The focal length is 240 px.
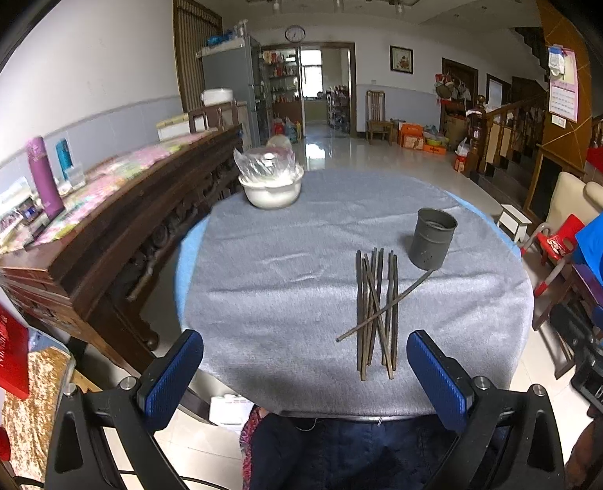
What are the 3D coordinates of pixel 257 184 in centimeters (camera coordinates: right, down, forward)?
(-11.1, -15.6, 59.6)

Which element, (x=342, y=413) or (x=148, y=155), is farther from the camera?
(x=148, y=155)

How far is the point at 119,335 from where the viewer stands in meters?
0.314

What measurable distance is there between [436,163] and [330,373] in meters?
3.669

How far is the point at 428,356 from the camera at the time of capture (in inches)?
3.29

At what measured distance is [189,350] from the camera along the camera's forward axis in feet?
0.300

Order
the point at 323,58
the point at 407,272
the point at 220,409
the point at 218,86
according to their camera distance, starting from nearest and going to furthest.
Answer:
the point at 407,272 → the point at 220,409 → the point at 218,86 → the point at 323,58

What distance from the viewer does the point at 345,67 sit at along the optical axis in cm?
361.2

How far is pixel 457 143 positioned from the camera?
3.476 m

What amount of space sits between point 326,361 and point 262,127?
3.186 m

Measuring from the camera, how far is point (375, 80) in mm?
3501

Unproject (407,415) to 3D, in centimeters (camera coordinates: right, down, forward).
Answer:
(12.6, 19.9, 21.0)

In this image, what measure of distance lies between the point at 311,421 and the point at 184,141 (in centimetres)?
85.6

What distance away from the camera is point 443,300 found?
360 millimetres

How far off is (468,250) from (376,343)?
0.346 metres

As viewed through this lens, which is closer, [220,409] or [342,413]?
[342,413]

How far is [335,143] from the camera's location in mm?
3804

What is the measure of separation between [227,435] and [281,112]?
451.2 centimetres

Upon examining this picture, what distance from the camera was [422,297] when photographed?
0.370 metres

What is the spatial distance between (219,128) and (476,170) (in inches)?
123.23

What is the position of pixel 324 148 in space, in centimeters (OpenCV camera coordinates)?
(35.5, -150.0, 353.4)

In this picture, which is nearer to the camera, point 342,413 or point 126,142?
point 342,413

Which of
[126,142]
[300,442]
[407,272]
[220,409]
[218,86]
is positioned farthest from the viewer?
[218,86]
